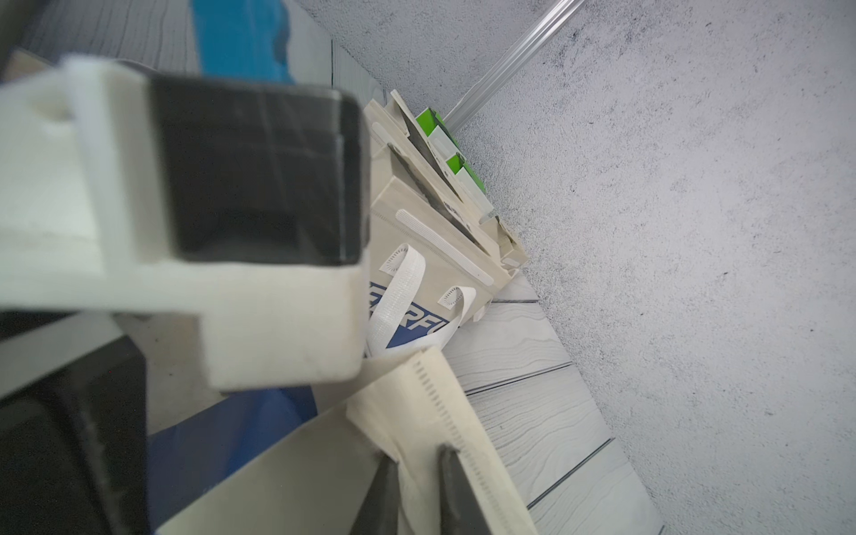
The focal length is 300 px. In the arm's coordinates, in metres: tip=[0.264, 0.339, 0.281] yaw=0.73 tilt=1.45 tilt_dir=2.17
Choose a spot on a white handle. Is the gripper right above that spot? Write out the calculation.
White handle: pixel (405, 261)
Going straight down, the gripper lands at: (424, 455)
Error right in the image ≈ 0.016 m (as if seen from straight overhead; perspective puts the point's pixel left of the landing spot)
Error up in the image ≈ 0.164 m
Image right, in the arm's axes = (cos(yaw), sin(yaw)) = (cos(0.73), sin(0.73)) = (0.745, 0.667)
Image up, in the arm's axes = (-sin(yaw), cos(yaw)) = (-0.667, 0.745)
Move = error right · image right + error up · image up = 0.016 · (0.745, 0.667) + 0.164 · (-0.667, 0.745) = (-0.097, 0.133) m
Target = tip + move = (0.264, 0.339) + (-0.097, 0.133) = (0.167, 0.472) m
Length of the move = √((-0.097)² + 0.133²) = 0.165 m
Lined up (within 0.02 m)? 0.165 ≥ 0.02, so no
